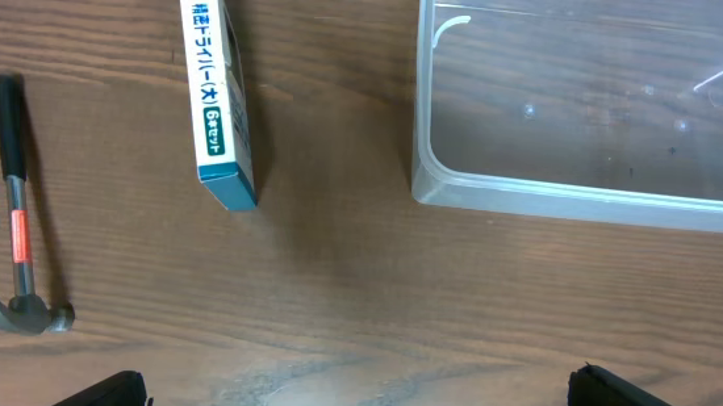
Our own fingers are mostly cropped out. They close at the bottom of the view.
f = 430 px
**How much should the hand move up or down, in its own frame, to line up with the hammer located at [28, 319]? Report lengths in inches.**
You'd move 3.2 in down.

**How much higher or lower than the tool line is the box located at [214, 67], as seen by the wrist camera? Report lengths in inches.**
Shift 2.1 in up to line up.

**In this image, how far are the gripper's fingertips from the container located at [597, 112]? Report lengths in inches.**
My estimate: 12.7 in.

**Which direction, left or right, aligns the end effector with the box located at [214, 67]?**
Looks like left.

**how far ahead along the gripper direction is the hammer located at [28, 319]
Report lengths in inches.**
5.1 in or so.

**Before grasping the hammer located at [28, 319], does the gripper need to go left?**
Yes

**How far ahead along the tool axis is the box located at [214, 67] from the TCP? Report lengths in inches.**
Approximately 7.1 in.

